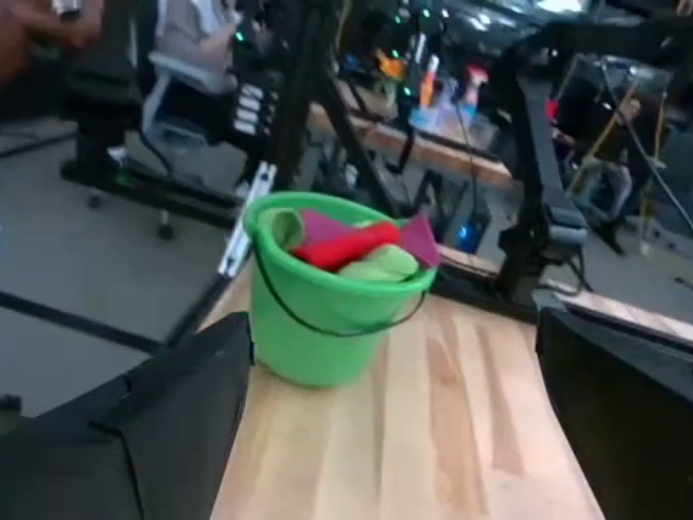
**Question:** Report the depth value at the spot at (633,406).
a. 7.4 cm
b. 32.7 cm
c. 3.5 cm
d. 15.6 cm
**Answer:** a. 7.4 cm

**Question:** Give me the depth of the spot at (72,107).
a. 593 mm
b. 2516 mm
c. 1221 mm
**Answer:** a. 593 mm

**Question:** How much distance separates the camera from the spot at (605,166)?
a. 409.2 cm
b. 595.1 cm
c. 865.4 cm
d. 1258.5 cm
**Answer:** a. 409.2 cm

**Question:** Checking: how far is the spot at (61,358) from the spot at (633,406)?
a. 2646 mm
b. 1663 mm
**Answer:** b. 1663 mm

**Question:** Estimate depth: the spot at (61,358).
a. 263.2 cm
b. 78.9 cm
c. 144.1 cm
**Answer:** c. 144.1 cm

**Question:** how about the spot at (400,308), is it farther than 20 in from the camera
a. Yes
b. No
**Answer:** b. No

